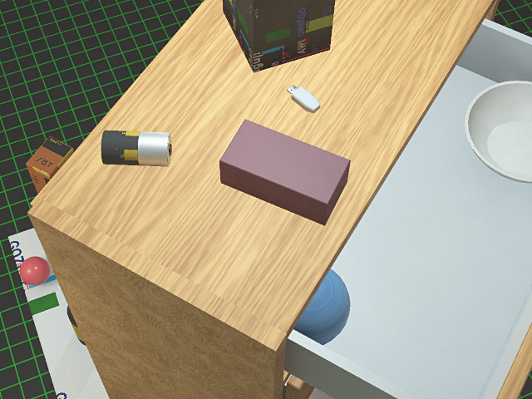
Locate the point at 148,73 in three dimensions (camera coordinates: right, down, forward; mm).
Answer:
(-97, -104, 719)

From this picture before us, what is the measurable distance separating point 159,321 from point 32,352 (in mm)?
1307

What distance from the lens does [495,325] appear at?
0.708 meters

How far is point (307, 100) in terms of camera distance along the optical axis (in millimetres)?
695

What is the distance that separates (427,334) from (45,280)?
625 mm

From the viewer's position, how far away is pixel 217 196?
65.7 cm

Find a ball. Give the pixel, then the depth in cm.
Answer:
(35,271), 114.8 cm

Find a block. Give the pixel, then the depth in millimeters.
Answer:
(284,171), 632 millimeters

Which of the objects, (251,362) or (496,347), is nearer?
(251,362)

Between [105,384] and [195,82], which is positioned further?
[105,384]

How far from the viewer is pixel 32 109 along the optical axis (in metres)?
2.237

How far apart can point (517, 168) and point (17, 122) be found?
5.501ft

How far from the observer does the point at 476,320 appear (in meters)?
0.710

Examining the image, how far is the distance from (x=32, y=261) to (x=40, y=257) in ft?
0.053

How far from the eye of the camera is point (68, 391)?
1101mm

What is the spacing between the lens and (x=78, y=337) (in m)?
1.117

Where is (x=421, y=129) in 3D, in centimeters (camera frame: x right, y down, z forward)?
(14.4, -6.5, 81.0)

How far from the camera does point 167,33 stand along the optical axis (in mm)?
2376

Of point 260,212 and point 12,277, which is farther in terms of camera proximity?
point 12,277
